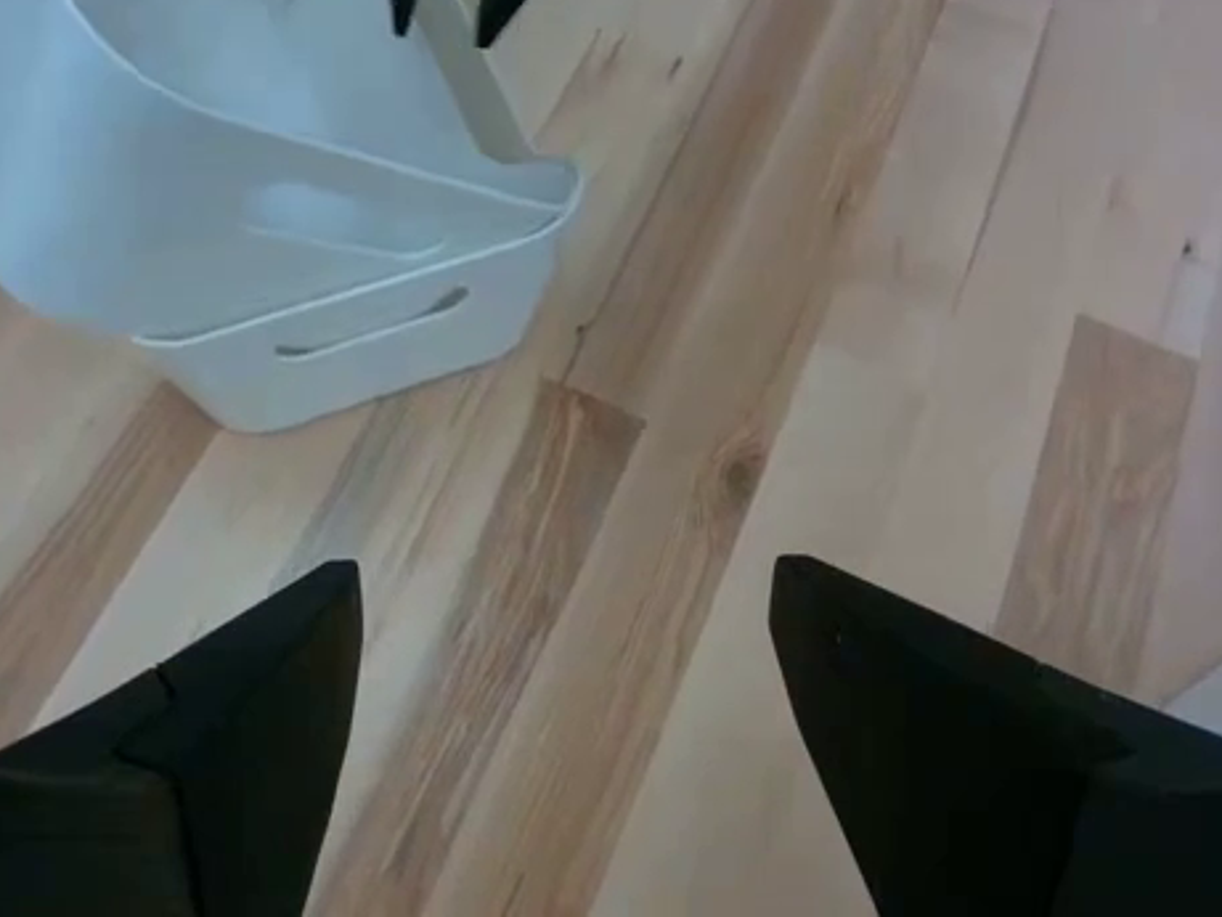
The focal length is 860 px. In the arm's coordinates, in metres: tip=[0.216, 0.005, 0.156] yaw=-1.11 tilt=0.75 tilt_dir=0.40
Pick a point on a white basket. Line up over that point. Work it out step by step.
White basket: pixel (229, 70)
Going straight down, the gripper lands at: (490, 723)
Offset right in the image ~ -0.098 m
Offset up in the image ~ 0.225 m
Image right, in the arm's axes = (cos(yaw), sin(yaw)) = (cos(-1.11), sin(-1.11)) = (0.445, -0.896)
Image up, in the arm's axes = (-sin(yaw), cos(yaw)) = (0.896, 0.445)
Move = offset right * image right + offset up * image up = -0.098 * (0.445, -0.896) + 0.225 * (0.896, 0.445) = (0.158, 0.188) m
Target = tip + move = (0.216, 0.005) + (0.158, 0.188) = (0.374, 0.193) m
Distance to move = sqrt(0.158**2 + 0.188**2) = 0.246 m
Already lined up (within 0.02 m)? 0.246 >= 0.02, so no
